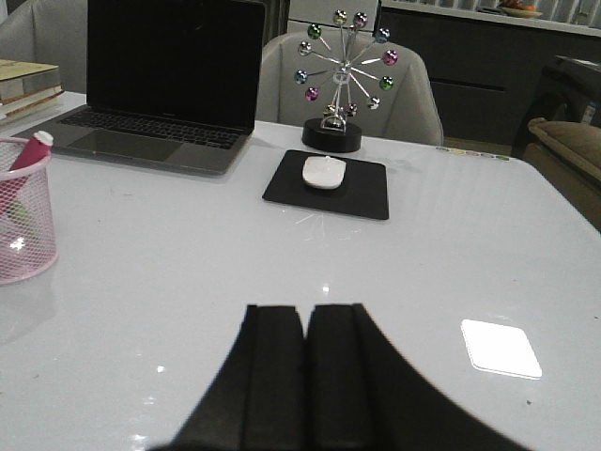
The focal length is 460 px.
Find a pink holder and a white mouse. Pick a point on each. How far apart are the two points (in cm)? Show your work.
Pink holder: pixel (28, 243), depth ~ 38.8 cm
White mouse: pixel (322, 171), depth ~ 64.1 cm
Offset in the image plane ~ 27.2 cm
Depth offset = 64.1 - 38.8 = 25.3 cm
Straight-line distance = sqrt(offset in the image plane**2 + depth offset**2) = sqrt(27.2**2 + 25.3**2) = 37.1 cm
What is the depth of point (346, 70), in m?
0.757
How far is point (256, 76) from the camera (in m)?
0.788
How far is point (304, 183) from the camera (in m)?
0.650
